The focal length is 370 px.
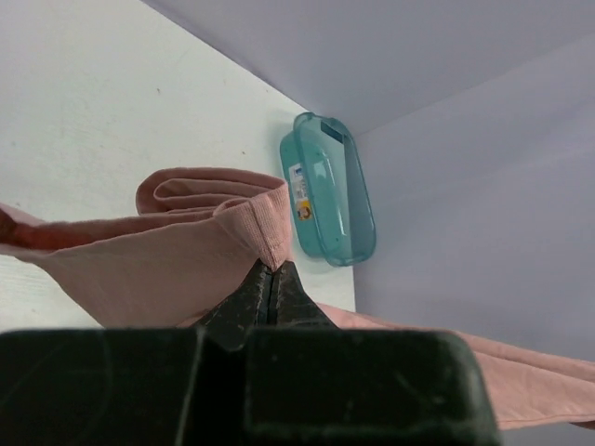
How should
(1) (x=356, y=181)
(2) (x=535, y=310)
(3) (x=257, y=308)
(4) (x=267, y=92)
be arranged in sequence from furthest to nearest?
(1) (x=356, y=181) > (4) (x=267, y=92) > (2) (x=535, y=310) > (3) (x=257, y=308)

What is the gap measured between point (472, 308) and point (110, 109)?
824 millimetres

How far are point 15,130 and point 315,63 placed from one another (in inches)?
24.28

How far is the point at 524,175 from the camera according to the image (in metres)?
0.796

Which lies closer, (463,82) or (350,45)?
(350,45)

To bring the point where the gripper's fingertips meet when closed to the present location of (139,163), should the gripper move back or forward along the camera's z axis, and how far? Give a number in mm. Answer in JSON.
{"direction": "forward", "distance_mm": 447}

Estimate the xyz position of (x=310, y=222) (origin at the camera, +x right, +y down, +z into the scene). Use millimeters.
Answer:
(46, -9, 817)

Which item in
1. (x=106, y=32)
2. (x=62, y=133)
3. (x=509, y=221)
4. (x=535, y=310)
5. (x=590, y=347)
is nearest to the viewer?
(x=62, y=133)

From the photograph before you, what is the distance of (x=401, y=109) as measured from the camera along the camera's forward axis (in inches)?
39.56

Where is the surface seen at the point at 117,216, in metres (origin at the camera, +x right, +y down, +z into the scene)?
(-0.262, -0.015, 0.550)

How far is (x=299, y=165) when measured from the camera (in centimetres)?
81.2

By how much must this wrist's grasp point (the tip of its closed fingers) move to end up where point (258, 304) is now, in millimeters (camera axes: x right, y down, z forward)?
(-3, 4, -54)

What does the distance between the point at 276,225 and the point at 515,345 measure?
798mm

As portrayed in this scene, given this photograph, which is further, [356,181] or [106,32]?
[356,181]

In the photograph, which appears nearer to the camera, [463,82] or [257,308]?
[257,308]

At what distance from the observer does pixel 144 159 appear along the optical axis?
604mm

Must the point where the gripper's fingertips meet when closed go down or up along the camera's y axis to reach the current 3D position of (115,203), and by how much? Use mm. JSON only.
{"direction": "up", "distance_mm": 53}

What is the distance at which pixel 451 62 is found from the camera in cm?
83.8

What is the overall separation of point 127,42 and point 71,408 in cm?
73.7

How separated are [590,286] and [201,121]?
80.6 cm

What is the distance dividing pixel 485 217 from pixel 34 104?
883 mm

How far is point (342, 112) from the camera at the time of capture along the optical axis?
3.376 ft

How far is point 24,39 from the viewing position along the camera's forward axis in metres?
0.509

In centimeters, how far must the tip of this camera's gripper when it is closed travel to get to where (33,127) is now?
50.9

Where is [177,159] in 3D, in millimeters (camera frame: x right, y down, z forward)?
(-203, -120, 652)

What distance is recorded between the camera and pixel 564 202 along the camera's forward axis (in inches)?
28.95

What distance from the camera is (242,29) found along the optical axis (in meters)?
0.753
